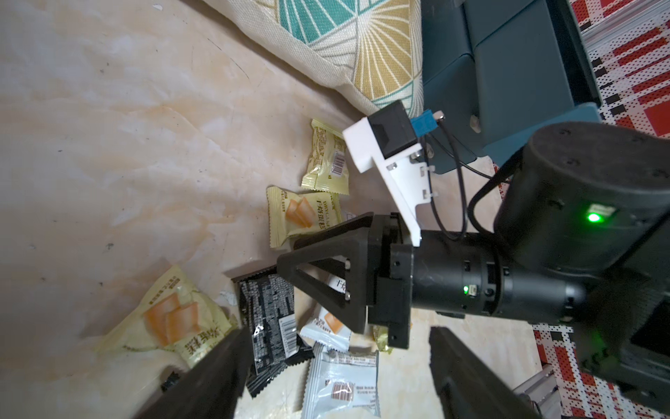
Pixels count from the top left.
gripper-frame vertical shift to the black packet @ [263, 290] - 5 cm down
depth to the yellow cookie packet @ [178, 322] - 14 cm
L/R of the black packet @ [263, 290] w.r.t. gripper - Left
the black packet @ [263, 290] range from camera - 19 cm
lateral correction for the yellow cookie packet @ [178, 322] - Left
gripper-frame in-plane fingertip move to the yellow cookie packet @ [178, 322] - 10 cm to the left and 4 cm down
